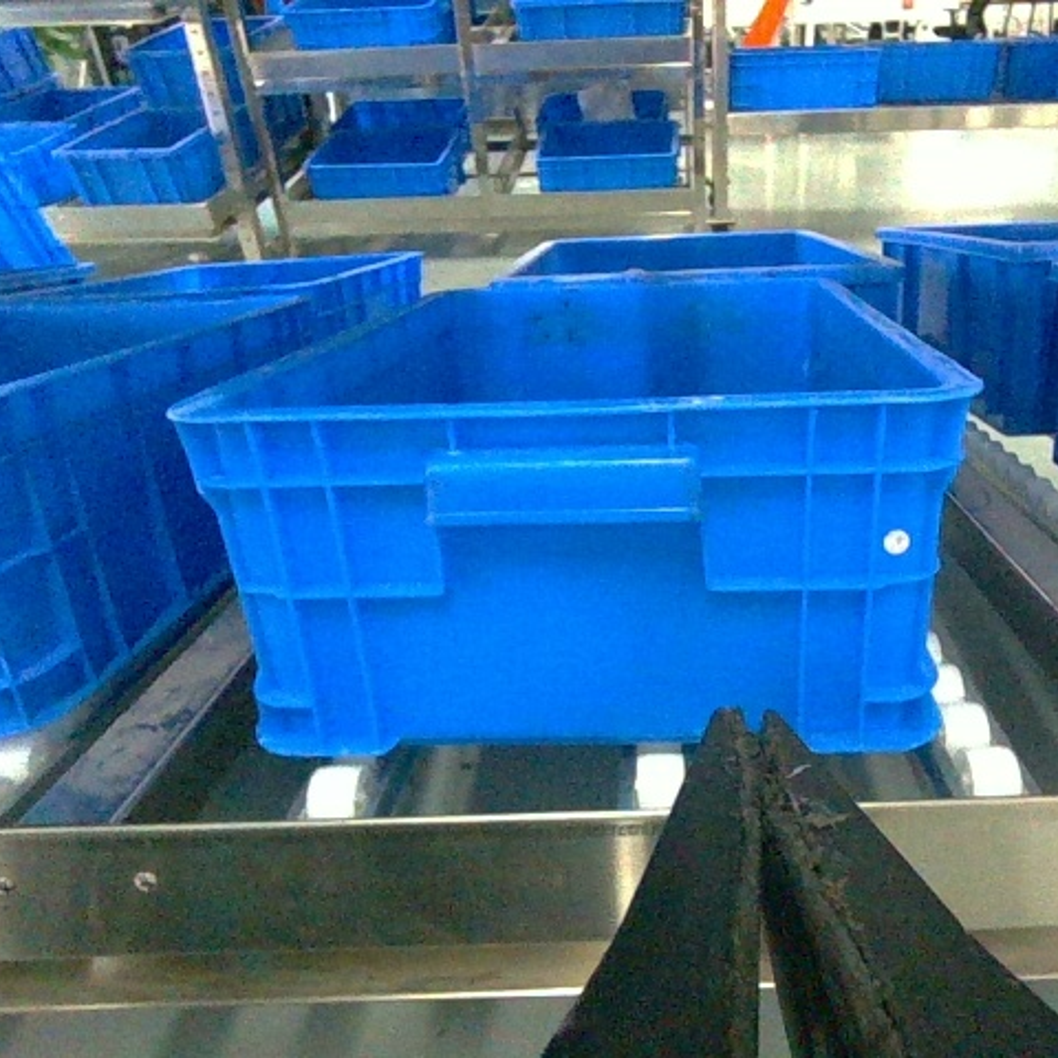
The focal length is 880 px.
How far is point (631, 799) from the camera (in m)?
0.389
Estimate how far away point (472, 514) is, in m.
0.336
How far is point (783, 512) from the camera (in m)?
0.348
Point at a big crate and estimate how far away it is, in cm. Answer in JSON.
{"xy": [530, 512], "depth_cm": 33.5}
